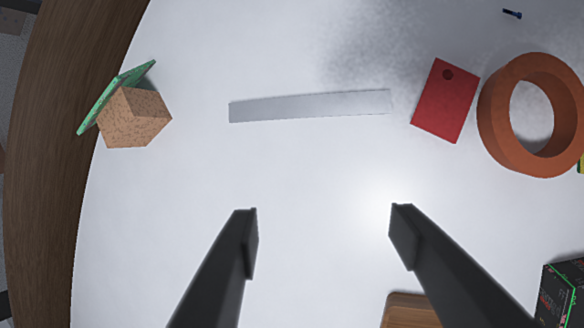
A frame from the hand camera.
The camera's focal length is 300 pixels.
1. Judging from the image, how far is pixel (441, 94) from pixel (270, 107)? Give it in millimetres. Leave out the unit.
174
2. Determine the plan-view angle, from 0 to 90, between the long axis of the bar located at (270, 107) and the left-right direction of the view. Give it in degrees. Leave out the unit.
2
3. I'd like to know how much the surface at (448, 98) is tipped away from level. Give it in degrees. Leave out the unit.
0
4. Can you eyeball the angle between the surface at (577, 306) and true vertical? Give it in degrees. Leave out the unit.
90
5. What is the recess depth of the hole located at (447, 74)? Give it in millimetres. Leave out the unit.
8
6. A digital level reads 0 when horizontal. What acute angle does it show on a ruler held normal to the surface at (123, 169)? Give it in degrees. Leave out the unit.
90
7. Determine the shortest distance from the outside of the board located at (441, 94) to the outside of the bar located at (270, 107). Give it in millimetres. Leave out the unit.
20
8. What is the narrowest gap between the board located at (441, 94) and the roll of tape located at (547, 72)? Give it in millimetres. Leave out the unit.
8
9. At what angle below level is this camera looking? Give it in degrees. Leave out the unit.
71
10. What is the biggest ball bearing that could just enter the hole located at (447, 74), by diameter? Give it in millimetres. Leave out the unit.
11
